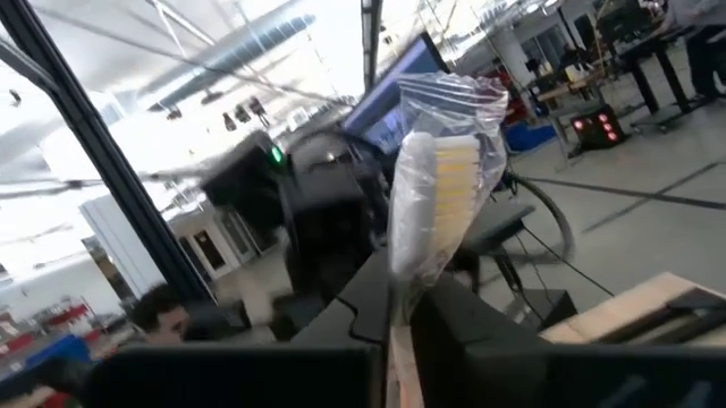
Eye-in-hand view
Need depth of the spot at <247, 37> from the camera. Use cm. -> about 374.5 centimeters
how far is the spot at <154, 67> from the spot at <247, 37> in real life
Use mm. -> about 944 millimeters
